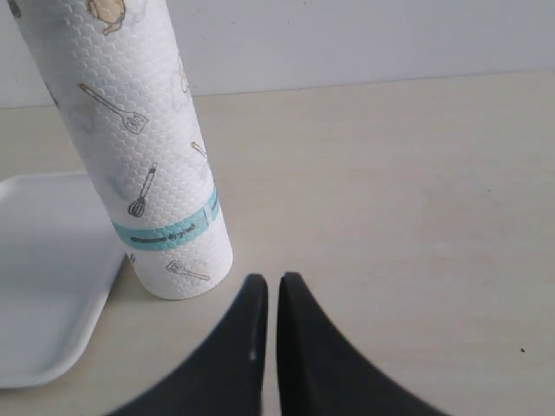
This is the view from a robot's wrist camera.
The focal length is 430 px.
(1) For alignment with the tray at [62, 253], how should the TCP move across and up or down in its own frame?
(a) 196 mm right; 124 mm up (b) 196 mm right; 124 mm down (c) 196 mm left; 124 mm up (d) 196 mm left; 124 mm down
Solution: (d) 196 mm left; 124 mm down
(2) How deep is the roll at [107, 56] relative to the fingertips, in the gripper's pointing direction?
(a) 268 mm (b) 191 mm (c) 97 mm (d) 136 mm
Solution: (d) 136 mm
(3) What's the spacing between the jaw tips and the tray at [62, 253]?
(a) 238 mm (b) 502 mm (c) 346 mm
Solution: (c) 346 mm
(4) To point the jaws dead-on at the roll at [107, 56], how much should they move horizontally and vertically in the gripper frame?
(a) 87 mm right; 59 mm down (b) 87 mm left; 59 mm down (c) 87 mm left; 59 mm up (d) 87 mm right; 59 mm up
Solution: (c) 87 mm left; 59 mm up
